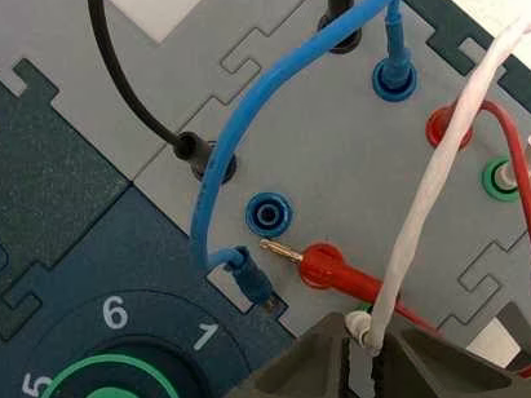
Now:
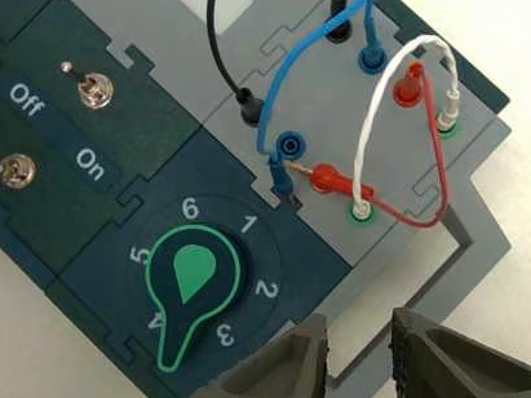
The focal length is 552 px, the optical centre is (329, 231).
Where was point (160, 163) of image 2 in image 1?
[68, 242]
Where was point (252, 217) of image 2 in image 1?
[210, 326]
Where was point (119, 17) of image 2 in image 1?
[4, 15]
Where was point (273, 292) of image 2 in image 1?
out of view
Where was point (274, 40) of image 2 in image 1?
[242, 50]
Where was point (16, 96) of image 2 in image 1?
out of view
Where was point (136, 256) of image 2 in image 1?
[31, 388]
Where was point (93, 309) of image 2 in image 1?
out of view
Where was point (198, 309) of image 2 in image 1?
out of view
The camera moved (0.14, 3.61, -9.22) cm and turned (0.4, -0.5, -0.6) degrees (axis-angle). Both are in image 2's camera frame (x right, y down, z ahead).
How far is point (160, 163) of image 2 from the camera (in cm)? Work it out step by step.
In image 1: (68, 242)
Lens distortion: small
Without the rotation = (68, 242) rotated by (-0.4, 0.5, 0.6) degrees = (74, 243)
Parallax in x = 74 - 160 = -86 px
Pixels from centre = 74 - 329 = -255 px
Depth = (focal length * move right - pixels from centre * move ahead) / parallax = (552 * 0.14 - (-255) * (-9.22)) / (-86) = (77.28 - 2351.1) / (-86) = -2273.82 / (-86) = 26.4 cm
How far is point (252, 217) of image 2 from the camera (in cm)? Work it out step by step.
In image 1: (210, 326)
Lens distortion: small
Without the rotation = (210, 326) rotated by (-0.4, 0.5, 0.6) degrees = (214, 329)
Parallax in y = 329 - 217 = 112 px
Pixels from centre = 329 - 231 = 98 px
Depth = (focal length * move down - pixels from centre * move ahead) / parallax = (552 * 3.61 - 98 * (-9.22)) / 112 = (1992.72 - (-903.56)) / 112 = 2896.28 / 112 = 25.9 cm
